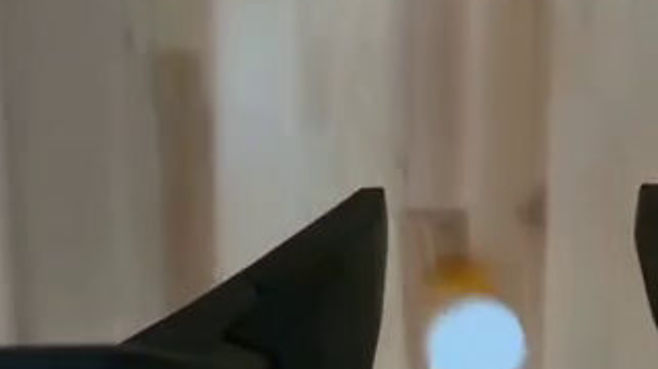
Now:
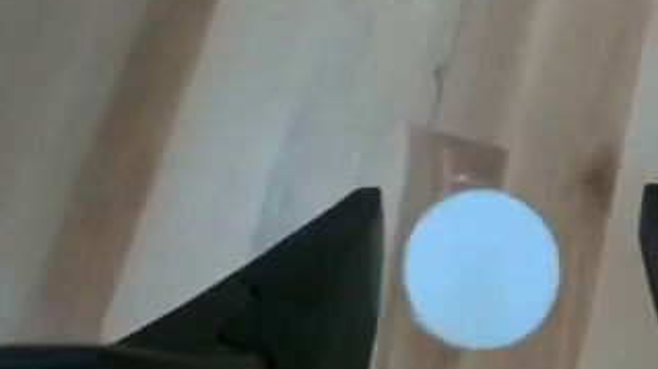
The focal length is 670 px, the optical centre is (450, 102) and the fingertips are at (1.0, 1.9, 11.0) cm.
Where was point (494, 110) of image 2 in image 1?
[449, 179]
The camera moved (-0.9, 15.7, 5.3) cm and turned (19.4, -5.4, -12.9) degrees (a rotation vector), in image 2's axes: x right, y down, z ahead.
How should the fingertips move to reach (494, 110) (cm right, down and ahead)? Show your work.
Match in image 1: (449, 179)
Lens distortion: small
With the camera's turn undone = (449, 179) rotated by (-19.4, 5.4, 12.9) degrees = (469, 432)
Parallax in y = 432 - 110 = 322 px
Pixels from centre = 432 - 102 = 330 px
Depth = (focal length × move down - pixels from centre × move ahead) / parallax = (670 × 15.7 - 330 × 5.3) / 322 = (10519 - 1749) / 322 = 8770 / 322 = 27.2 cm
Right of the camera = (x - centre x) × depth / focal length = (494 - 450) × 27.2 / 670 = 1.8 cm
Down from the camera = (y - centre y) × depth / focal length = (110 - 102) × 27.2 / 670 = 0.3 cm
Offset = (right, down, depth) - fingertips = (1.8, 0.3, 27.2) - (1.0, 1.9, 11.0) = (0.8, -1.6, 16.2) cm
Between the fingers? no
